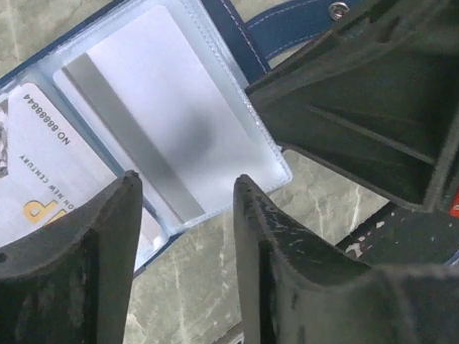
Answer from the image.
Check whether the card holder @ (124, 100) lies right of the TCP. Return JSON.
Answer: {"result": false}
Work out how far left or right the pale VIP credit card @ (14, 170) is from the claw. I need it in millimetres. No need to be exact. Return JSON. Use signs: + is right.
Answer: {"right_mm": -67}
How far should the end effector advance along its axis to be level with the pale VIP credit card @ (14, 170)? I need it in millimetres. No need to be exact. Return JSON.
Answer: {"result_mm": 12}
